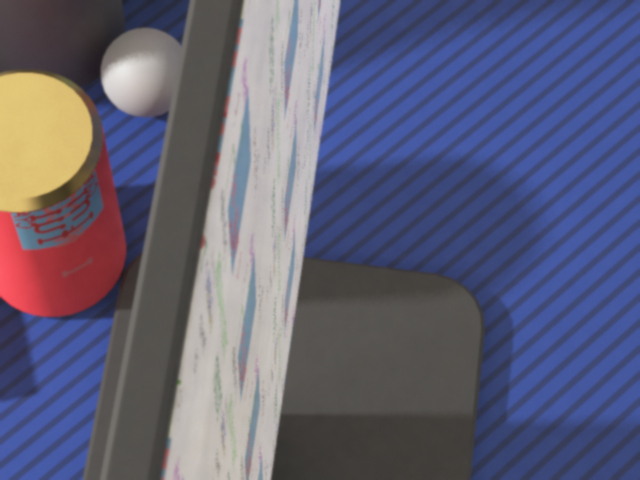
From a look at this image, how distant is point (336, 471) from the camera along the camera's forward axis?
2.513 feet

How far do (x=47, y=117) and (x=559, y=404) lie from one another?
0.267 meters

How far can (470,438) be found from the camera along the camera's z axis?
0.774 m

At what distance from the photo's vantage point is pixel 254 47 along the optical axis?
32.5 centimetres

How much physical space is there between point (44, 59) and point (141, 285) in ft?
1.879

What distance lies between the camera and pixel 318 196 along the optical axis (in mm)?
833

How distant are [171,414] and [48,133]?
0.454 metres

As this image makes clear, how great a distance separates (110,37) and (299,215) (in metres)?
0.294

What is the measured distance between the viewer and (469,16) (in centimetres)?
87.6

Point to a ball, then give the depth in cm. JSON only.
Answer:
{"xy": [141, 71], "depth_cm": 81.3}

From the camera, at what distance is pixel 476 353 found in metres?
0.790

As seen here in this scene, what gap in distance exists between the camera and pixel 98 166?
0.709 metres

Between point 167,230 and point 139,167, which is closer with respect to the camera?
point 167,230

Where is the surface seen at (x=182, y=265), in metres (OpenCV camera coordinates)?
(-0.021, 0.004, 0.268)

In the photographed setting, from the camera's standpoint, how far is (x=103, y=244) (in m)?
0.762

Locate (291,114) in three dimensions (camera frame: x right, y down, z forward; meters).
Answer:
(-0.008, -0.034, 0.465)

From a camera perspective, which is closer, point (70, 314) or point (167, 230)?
point (167, 230)

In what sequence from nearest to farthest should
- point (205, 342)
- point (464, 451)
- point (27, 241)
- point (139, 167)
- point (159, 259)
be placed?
1. point (159, 259)
2. point (205, 342)
3. point (27, 241)
4. point (464, 451)
5. point (139, 167)
